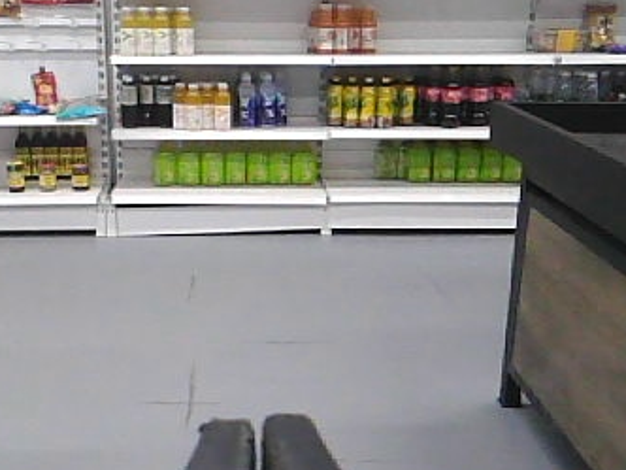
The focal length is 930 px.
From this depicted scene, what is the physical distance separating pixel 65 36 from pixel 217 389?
2109mm

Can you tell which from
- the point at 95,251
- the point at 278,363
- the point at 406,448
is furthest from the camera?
the point at 95,251

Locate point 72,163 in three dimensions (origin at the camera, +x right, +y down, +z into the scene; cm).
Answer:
(-101.1, -30.1, 387.1)

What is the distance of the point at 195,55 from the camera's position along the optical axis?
3.723 meters

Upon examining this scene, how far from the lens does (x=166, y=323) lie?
2858 mm

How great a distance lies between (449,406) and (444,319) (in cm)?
61.2

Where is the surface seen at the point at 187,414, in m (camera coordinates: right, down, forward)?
(-0.308, 0.440, 2.265)

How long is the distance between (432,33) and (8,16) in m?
1.794

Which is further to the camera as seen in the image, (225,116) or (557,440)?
(225,116)

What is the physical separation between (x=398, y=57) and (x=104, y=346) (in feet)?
5.890

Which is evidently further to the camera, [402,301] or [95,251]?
[95,251]

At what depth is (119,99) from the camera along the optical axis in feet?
12.474

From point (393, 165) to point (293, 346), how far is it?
161.3 cm

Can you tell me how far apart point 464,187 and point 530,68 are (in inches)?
23.02

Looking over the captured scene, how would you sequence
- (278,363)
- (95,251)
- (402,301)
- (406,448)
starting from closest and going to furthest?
(406,448) < (278,363) < (402,301) < (95,251)

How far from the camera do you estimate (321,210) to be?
3.847 m

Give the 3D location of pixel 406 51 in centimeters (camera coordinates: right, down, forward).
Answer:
(39.5, -78.3, 405.7)

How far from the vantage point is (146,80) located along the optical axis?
12.539 feet

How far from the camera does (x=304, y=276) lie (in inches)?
131.54

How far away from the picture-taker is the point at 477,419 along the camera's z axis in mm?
2301

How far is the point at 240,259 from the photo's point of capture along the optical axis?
3517 millimetres

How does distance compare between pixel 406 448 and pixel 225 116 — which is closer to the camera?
pixel 406 448

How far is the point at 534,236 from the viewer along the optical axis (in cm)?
214.3
